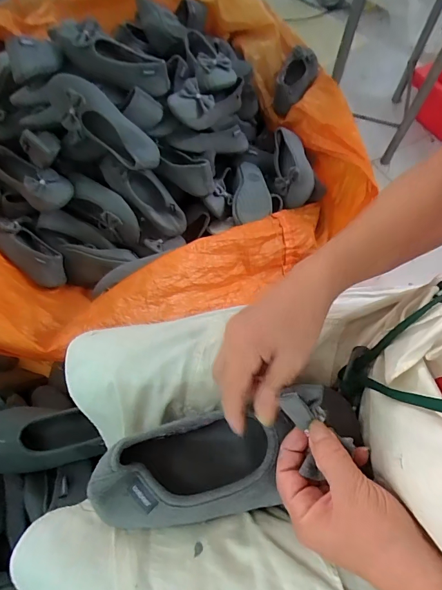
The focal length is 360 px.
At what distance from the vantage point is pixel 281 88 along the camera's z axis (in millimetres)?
1042

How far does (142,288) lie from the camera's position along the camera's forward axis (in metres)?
0.67

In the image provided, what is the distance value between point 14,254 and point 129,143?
1.187 feet

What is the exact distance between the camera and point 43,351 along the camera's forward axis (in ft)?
1.82

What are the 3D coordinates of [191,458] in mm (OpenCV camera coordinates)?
(-27, 153, 340)

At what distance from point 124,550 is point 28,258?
68.6 cm

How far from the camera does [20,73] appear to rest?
0.77m

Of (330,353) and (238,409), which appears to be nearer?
(238,409)

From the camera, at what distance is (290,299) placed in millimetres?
311

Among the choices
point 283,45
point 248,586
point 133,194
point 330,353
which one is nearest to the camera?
point 248,586

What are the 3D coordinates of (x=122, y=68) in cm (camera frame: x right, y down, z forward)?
(-22.1, -51.0, 81.8)

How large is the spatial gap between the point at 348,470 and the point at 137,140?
747mm

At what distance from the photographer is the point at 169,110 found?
828mm

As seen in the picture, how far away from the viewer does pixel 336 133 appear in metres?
0.93

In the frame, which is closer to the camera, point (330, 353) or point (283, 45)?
point (330, 353)

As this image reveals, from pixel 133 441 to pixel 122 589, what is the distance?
0.11 meters

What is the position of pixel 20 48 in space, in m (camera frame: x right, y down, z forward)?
(-0.411, -0.504, 0.743)

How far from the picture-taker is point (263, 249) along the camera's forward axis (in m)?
0.82

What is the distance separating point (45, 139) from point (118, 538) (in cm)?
80.6

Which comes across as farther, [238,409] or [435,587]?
[238,409]

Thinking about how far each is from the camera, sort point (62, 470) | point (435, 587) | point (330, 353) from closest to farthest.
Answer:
point (435, 587) < point (330, 353) < point (62, 470)

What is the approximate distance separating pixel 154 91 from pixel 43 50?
236 mm

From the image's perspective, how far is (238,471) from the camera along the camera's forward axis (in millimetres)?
334
